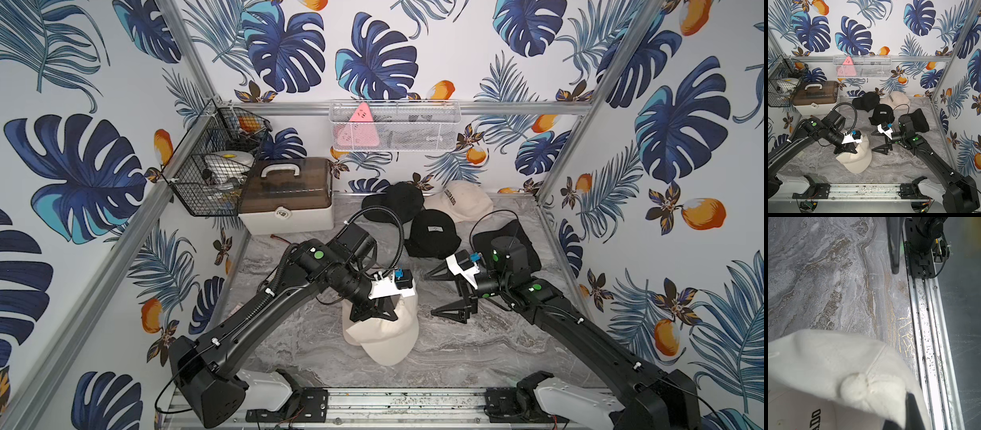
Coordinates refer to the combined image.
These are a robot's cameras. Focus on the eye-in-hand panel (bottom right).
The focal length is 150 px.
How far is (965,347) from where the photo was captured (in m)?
0.34

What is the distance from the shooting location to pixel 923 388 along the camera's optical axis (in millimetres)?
322

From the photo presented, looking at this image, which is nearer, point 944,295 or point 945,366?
point 945,366

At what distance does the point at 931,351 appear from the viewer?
0.34 meters

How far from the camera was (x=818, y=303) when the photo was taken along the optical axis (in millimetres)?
370

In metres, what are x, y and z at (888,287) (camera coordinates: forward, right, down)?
(0.387, 0.039, -0.090)

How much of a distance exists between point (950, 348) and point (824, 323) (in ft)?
1.01

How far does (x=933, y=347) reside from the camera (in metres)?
0.35

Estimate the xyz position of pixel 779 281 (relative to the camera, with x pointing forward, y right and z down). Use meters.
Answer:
(0.382, -0.207, -0.090)

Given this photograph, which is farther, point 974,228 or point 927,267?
point 974,228

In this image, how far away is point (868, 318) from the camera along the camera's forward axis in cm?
36.3

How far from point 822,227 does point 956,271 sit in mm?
398

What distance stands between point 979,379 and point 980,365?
0.03 metres

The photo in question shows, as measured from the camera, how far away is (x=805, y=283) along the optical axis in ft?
1.25

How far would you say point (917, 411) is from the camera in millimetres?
74

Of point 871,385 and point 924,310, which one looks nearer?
point 871,385
